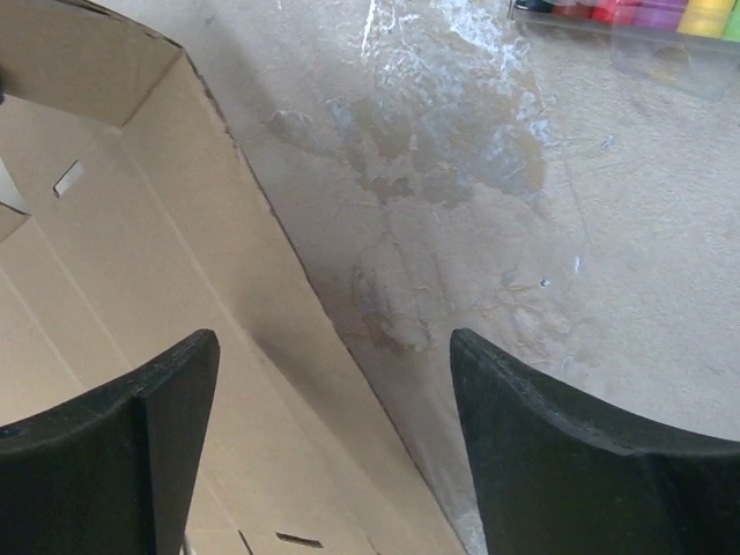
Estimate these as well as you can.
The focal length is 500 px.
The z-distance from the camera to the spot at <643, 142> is 178 millimetres.
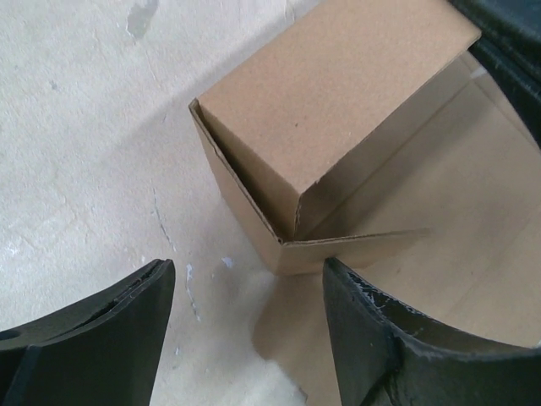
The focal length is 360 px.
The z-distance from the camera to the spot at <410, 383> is 63 millimetres.
